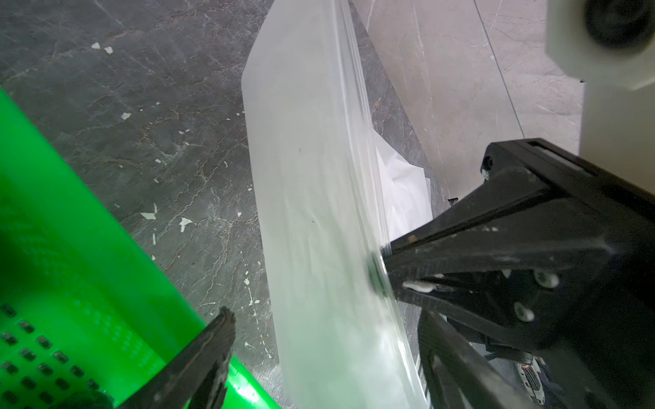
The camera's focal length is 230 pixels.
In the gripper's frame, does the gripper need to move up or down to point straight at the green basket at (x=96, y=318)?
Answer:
down
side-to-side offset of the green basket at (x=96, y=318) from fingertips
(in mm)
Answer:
130 to the left
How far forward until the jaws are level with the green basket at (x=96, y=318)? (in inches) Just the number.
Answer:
0.9
